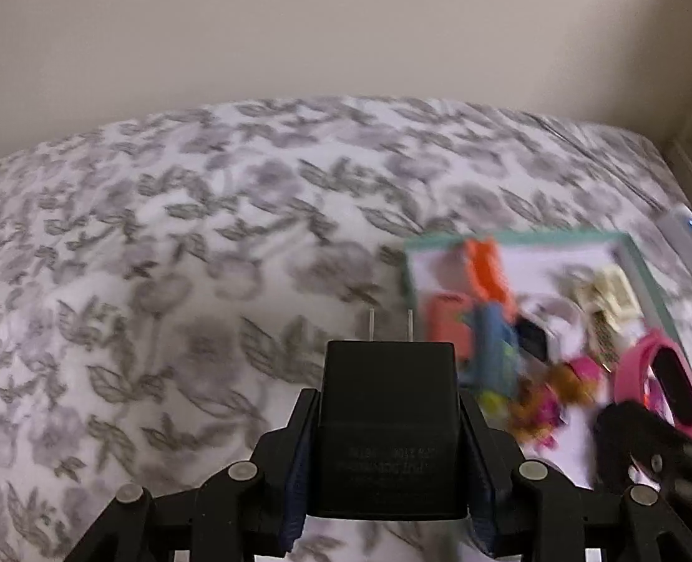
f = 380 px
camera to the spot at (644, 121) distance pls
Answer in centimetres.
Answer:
45.3
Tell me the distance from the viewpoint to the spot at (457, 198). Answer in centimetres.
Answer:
36.6
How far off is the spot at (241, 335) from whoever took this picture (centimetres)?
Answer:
29.3
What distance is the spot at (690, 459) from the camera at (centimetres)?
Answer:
6.9
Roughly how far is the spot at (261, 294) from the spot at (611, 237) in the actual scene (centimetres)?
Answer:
33.0
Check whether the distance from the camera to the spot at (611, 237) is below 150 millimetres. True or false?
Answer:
False
